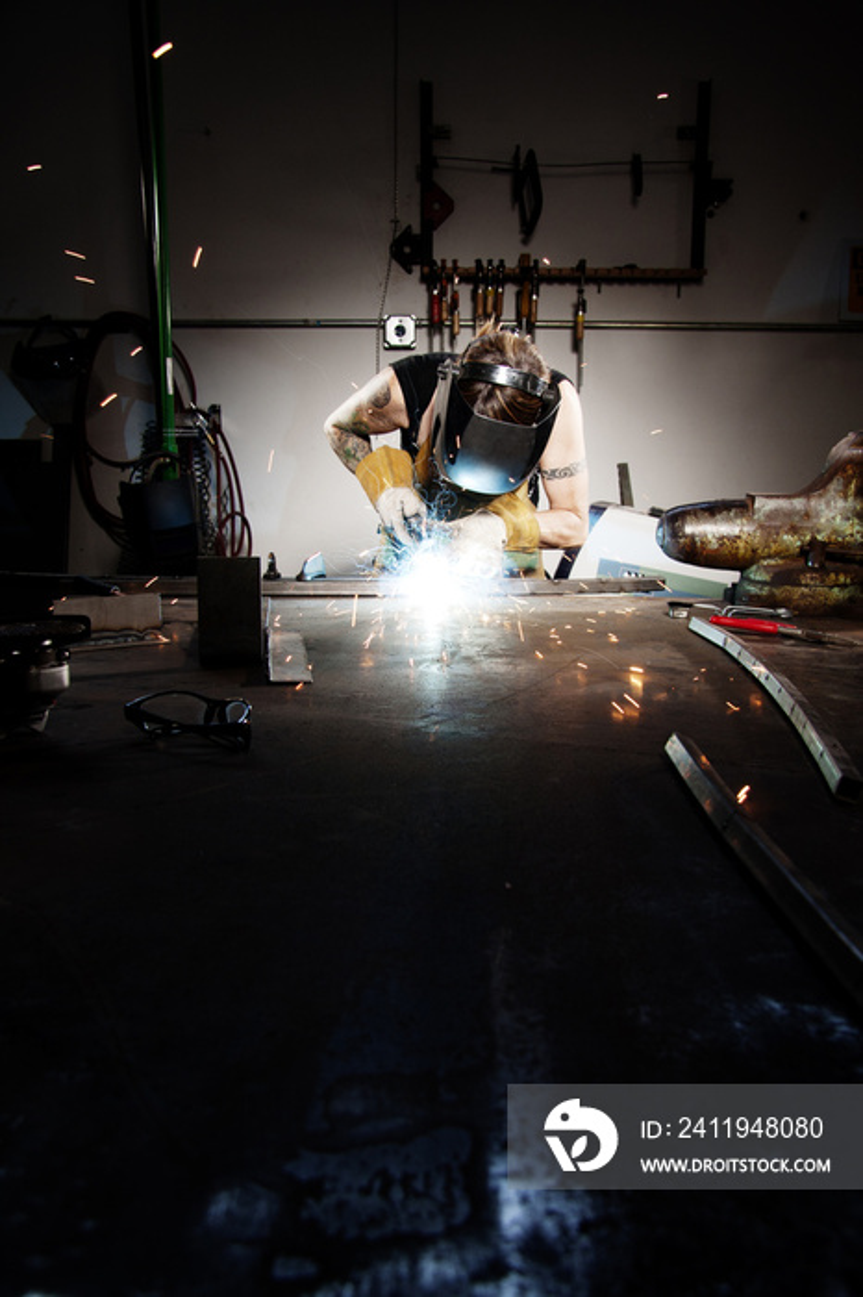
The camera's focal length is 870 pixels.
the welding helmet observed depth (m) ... 1.87
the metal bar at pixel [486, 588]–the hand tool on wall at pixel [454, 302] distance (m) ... 1.45
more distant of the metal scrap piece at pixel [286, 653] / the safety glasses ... metal scrap piece
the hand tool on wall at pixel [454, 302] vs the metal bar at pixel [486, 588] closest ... metal bar
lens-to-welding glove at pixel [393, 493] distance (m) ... 2.14
